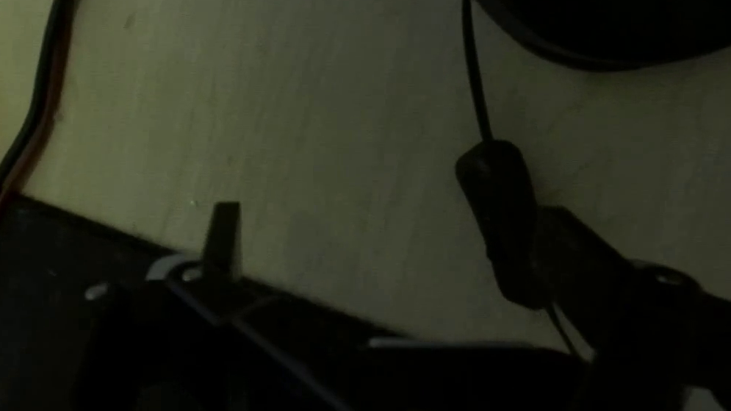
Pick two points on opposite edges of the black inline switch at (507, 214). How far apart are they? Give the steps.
Real span ≈ 6.5 cm
Edge pixels: (480, 142), (543, 307)
Span in the image = √((543 - 480)² + (307 - 142)²) = 177 px
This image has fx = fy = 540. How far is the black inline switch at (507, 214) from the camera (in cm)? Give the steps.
Depth = focal length × real span / span in the image = 540 × 6.5 / 177 = 19.8 cm
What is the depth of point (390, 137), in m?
0.192
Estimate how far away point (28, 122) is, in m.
0.194
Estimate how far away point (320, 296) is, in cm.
20.5
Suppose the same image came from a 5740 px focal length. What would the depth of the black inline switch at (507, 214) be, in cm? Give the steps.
Depth = focal length × real span / span in the image = 5740 × 6.5 / 177 = 210.8 cm
